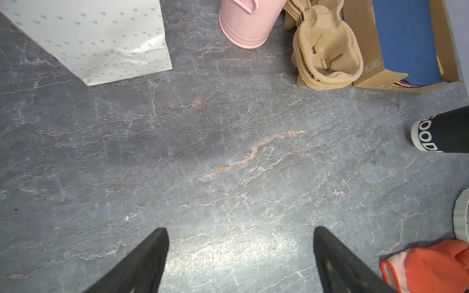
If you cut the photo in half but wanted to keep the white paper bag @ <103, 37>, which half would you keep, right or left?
left
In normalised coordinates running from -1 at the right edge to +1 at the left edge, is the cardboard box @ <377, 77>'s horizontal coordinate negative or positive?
negative
